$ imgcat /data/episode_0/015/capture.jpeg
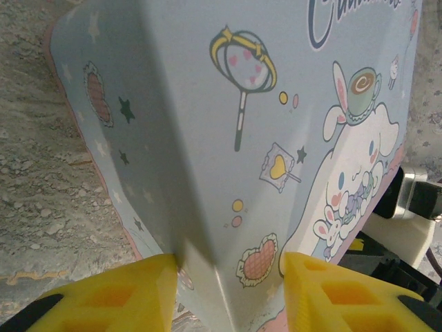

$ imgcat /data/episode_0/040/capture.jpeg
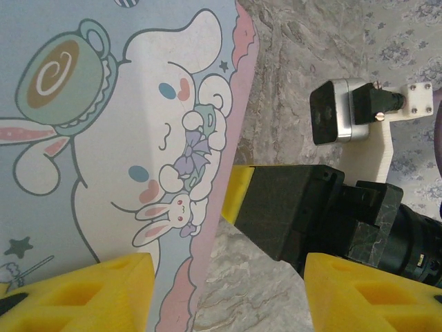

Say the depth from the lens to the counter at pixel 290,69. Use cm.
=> approximately 31.1 cm
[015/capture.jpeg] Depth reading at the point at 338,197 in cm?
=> approximately 11.2 cm
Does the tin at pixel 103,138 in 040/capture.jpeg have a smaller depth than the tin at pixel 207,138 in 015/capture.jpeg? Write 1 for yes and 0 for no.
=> 0
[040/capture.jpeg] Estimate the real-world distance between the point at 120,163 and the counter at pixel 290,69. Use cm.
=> approximately 27.1 cm
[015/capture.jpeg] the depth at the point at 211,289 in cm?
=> approximately 7.8 cm
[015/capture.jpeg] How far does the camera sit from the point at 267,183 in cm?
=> approximately 7.5 cm
